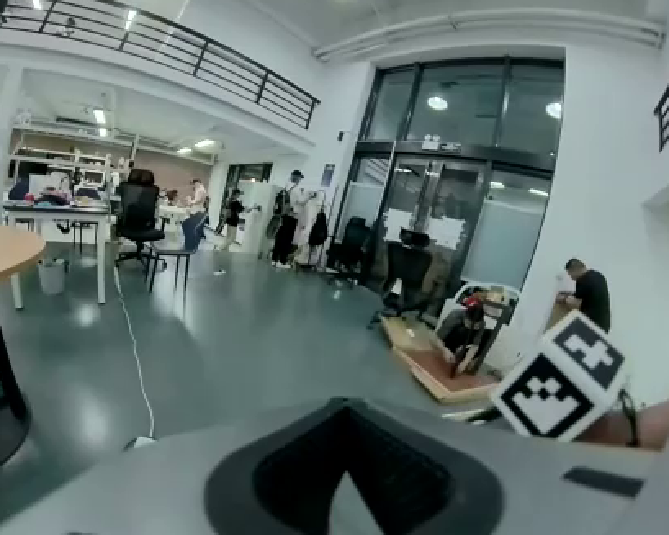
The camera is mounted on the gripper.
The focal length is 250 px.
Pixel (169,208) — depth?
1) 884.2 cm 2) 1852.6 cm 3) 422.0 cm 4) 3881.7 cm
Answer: 3
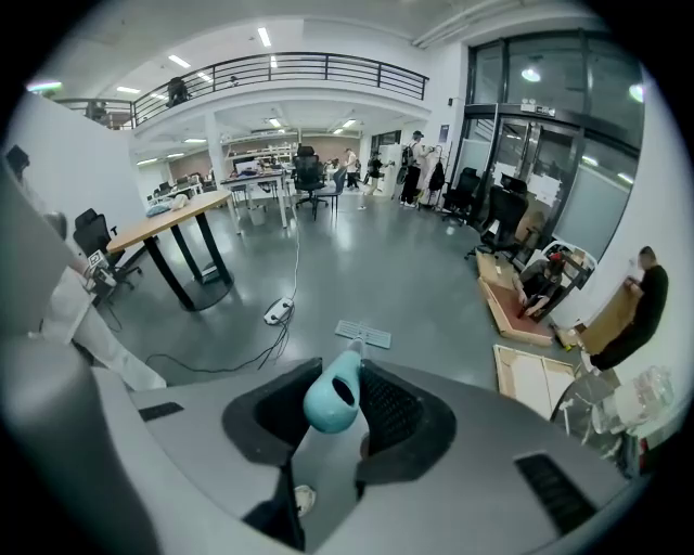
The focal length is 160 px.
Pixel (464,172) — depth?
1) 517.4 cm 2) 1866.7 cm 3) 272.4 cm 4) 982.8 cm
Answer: 3
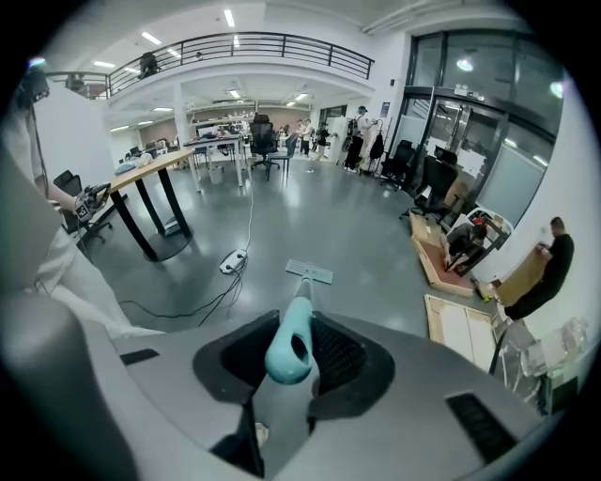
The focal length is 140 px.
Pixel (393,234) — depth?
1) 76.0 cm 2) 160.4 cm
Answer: 2
